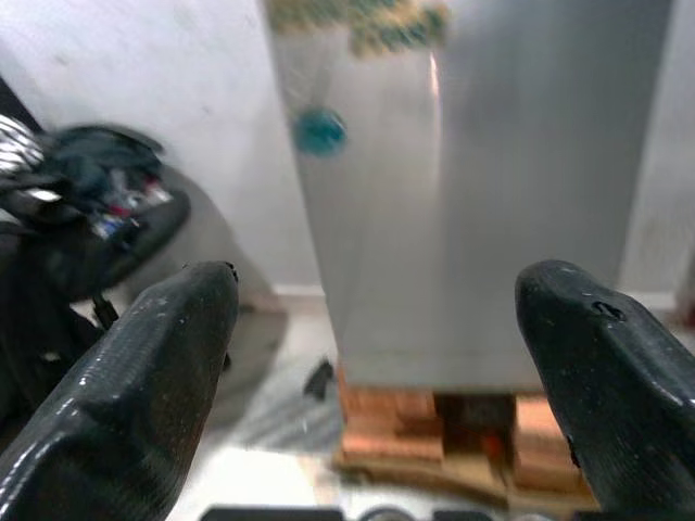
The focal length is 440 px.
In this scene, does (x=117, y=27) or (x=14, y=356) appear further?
(x=117, y=27)

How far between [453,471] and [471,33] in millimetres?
756

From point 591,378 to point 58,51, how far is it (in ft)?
4.570

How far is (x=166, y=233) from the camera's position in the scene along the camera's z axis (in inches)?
39.87

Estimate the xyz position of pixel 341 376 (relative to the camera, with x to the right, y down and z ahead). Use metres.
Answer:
(-0.022, 0.240, 0.913)

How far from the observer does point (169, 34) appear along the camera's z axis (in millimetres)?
996

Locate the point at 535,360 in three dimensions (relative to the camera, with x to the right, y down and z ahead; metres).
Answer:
(0.040, 0.022, 0.095)

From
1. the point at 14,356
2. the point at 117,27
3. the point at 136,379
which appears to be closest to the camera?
the point at 136,379

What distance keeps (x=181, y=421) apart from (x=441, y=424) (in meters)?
0.914

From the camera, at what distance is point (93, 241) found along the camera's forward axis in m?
0.884

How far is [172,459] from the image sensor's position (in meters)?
0.070

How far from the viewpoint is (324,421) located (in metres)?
1.017

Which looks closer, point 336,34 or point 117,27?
point 336,34

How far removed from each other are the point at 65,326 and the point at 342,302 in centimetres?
55.6

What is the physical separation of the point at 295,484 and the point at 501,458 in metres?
0.417

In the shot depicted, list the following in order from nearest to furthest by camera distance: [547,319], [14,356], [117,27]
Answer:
[547,319] < [14,356] < [117,27]

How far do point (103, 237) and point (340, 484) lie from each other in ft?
2.297

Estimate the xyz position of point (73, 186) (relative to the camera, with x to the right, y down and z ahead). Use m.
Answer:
(-0.599, -0.160, 0.934)

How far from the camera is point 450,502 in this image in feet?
2.728

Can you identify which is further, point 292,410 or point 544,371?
point 292,410

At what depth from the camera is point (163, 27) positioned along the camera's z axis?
991mm

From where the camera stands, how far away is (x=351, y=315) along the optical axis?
74.2 centimetres

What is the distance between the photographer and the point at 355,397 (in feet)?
3.033
